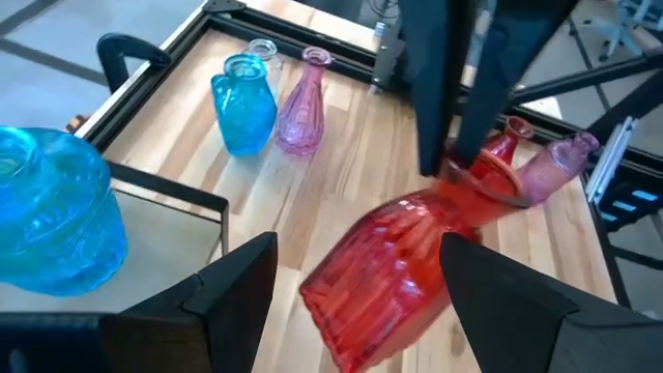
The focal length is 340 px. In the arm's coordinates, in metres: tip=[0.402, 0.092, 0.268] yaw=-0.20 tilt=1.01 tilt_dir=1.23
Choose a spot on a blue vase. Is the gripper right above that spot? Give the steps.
Blue vase: at (63, 238)
Spot straight below the gripper: (334, 295)
Error right in the picture ≈ -0.124 m
Error up in the picture ≈ 0.023 m
Picture right, in the arm's axes = (cos(yaw), sin(yaw)) = (cos(-0.20), sin(-0.20)) = (0.980, -0.199)
Picture up, in the arm's axes = (-sin(yaw), cos(yaw)) = (0.199, 0.980)
Move = error right × picture right + error up × picture up = -0.124 × (0.980, -0.199) + 0.023 × (0.199, 0.980) = (-0.117, 0.047) m
Goal = tip + move = (0.402, 0.092) + (-0.117, 0.047) = (0.285, 0.139) m
Length of the move = √((-0.117)² + 0.047²) = 0.126 m
Lined up (within 0.02 m)? 0.126 ≥ 0.02, so no
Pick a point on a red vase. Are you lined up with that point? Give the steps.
Red vase: at (374, 289)
Spot straight below the gripper: (334, 295)
Error right in the picture ≈ 0.013 m
Error up in the picture ≈ -0.003 m
Picture right, in the arm's axes = (cos(yaw), sin(yaw)) = (cos(-0.20), sin(-0.20)) = (0.980, -0.199)
Picture up, in the arm's axes = (-sin(yaw), cos(yaw)) = (0.199, 0.980)
Move = error right × picture right + error up × picture up = 0.013 × (0.980, -0.199) + (-0.003) × (0.199, 0.980) = (0.012, -0.006) m
Goal = tip + move = (0.402, 0.092) + (0.012, -0.006) = (0.414, 0.086) m
Length of the move = √(0.012² + (-0.006)²) = 0.013 m
Lined up (within 0.02 m)? 0.013 < 0.02, so yes
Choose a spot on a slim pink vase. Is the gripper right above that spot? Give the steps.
Slim pink vase: at (300, 120)
Spot straight below the gripper: (334, 295)
Error right in the picture ≈ -0.009 m
Error up in the picture ≈ 0.291 m
Picture right, in the arm's axes = (cos(yaw), sin(yaw)) = (cos(-0.20), sin(-0.20)) = (0.980, -0.199)
Picture up, in the arm's axes = (-sin(yaw), cos(yaw)) = (0.199, 0.980)
Move = error right × picture right + error up × picture up = -0.009 × (0.980, -0.199) + 0.291 × (0.199, 0.980) = (0.049, 0.287) m
Goal = tip + move = (0.402, 0.092) + (0.049, 0.287) = (0.451, 0.379) m
Length of the move = √(0.049² + 0.287²) = 0.291 m
Lined up (within 0.02 m)? 0.291 ≥ 0.02, so no
